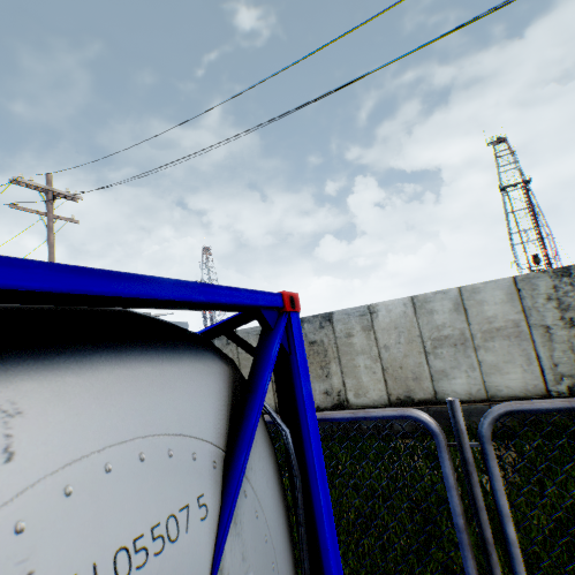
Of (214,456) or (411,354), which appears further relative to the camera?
(411,354)

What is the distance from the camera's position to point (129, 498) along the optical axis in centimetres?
118

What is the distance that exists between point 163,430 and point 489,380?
10123mm

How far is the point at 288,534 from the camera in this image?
7.16ft

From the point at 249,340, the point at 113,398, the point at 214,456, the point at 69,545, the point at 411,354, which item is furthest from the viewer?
the point at 249,340

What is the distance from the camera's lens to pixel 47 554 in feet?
3.07

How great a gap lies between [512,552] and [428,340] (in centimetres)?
868

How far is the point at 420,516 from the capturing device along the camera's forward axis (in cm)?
525

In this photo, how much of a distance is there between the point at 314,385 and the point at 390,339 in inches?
110

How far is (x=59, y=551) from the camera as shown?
0.96m

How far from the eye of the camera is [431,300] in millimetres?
10459

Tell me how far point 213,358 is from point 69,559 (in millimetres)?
1062

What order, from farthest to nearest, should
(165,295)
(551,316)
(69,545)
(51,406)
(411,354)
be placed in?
(411,354) → (551,316) → (165,295) → (51,406) → (69,545)

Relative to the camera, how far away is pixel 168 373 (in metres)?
1.59

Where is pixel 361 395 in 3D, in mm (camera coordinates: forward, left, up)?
(11100, -2113, -3191)

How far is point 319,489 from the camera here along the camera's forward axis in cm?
224

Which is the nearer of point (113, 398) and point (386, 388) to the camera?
point (113, 398)

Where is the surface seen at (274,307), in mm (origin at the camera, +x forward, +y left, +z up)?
(2260, 86, -124)

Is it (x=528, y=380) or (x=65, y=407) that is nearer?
(x=65, y=407)

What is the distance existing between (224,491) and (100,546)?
1.98ft

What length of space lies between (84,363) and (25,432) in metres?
0.29

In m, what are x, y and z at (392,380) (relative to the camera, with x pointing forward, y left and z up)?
(10.75, -2.91, -2.65)

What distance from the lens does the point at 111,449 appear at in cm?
120
